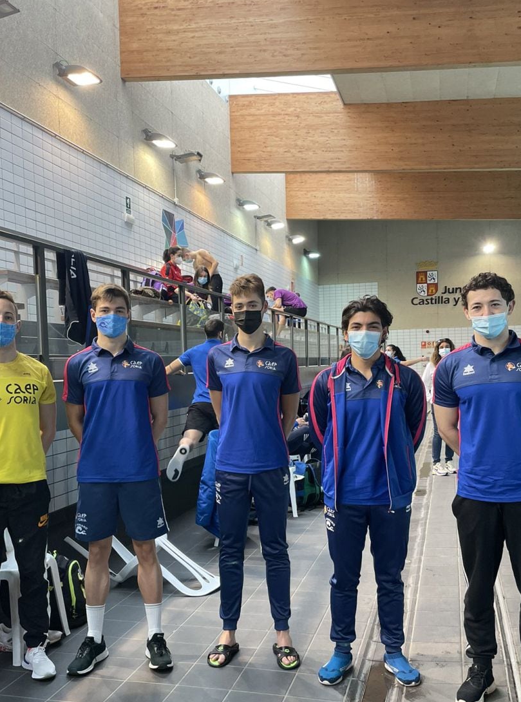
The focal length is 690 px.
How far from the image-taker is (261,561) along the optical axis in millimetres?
5084

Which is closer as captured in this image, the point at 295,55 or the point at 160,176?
the point at 295,55

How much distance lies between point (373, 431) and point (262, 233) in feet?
46.4

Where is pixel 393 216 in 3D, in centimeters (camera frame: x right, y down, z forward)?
(323, -327, 1692)

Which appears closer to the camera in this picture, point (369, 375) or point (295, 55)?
point (369, 375)

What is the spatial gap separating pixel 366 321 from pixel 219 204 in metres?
10.8

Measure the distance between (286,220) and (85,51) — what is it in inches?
419

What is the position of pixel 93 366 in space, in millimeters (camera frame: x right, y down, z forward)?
(-798, 74, 3293)

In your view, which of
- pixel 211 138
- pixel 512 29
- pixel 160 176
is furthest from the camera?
pixel 211 138

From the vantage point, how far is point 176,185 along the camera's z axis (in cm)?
1133

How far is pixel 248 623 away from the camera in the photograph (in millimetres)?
3826

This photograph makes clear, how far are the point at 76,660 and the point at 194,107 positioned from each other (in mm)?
10508

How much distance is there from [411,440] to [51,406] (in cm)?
175

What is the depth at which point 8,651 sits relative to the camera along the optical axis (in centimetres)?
350

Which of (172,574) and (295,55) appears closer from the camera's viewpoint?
(172,574)

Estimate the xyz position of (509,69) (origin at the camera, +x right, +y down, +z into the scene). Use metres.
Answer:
(3.73, -4.20, 10.52)

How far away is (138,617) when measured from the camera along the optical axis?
4000 millimetres

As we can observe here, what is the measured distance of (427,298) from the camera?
2269 cm

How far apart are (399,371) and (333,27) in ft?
21.3

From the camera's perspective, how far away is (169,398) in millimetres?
6384

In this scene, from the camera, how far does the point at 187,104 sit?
11.7 m

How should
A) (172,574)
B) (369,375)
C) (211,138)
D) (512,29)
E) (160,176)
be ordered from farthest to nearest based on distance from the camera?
(211,138) → (160,176) → (512,29) → (172,574) → (369,375)

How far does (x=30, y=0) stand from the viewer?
7.32 m
